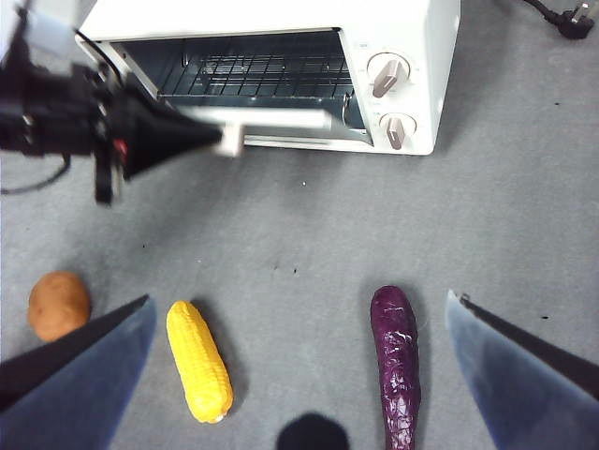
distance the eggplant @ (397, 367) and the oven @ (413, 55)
10.3 in
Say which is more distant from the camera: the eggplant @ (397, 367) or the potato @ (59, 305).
the potato
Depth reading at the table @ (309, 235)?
19.2 in
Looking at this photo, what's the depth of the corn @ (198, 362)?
16.3 in
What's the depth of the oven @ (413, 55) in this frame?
13.4 in
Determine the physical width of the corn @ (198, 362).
1.7 in
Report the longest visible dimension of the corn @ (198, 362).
5.1 in
